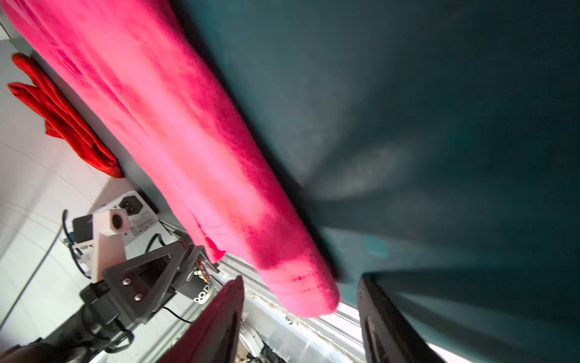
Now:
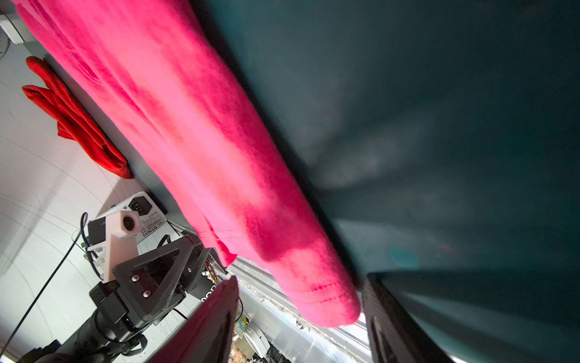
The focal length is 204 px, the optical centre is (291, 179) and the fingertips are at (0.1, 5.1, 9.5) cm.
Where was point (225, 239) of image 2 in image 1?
[212, 236]
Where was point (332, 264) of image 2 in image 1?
[311, 256]
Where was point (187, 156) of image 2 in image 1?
[171, 152]
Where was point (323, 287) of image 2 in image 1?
[302, 277]
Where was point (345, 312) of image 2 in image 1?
[323, 302]
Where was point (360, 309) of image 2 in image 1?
[339, 299]
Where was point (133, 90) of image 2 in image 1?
[117, 86]
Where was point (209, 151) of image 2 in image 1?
[191, 144]
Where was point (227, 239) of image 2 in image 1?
[214, 235]
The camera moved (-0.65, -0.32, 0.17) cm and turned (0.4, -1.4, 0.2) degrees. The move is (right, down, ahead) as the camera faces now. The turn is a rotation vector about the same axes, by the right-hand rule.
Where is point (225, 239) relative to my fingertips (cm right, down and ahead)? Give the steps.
Same point in image 1: (212, 236)
Lens distortion: small
Without the rotation = (212, 236) rotated by (-0.4, 1.4, -0.2) degrees = (218, 237)
Disparity in x = 218 - 225 = -7 px, too small to triangulate
Estimated depth ~ 17.2 cm
Right of the camera ~ -5.6 cm
Down from the camera ~ 4.8 cm
From the fingertips = (right, down, depth) - fingertips = (-5.6, 4.8, 17.2) - (0.1, 5.1, 9.5) = (-5.7, -0.3, 7.7) cm
Is that point where the fingertips would close? no
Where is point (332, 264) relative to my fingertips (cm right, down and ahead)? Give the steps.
Same point in image 1: (311, 256)
Lens distortion: small
Without the rotation = (311, 256) rotated by (-0.4, 1.4, -0.2) degrees = (316, 258)
Disparity in x = 316 - 332 = -16 px
Pixels from centre = 316 - 291 = 25 px
Depth = (focal length * move right - pixels from centre * move ahead) / disparity = (204 * (-0.65) - 25 * 0.17) / (-16) = (-132.6 - 4.25) / (-16) = -136.85 / (-16) = 8.6 cm
Right of the camera ~ 1.7 cm
Down from the camera ~ 3.3 cm
From the fingertips = (right, down, depth) - fingertips = (1.7, 3.3, 8.6) - (0.1, 5.1, 9.5) = (1.6, -1.8, -0.9) cm
Is that point where the fingertips would close? no
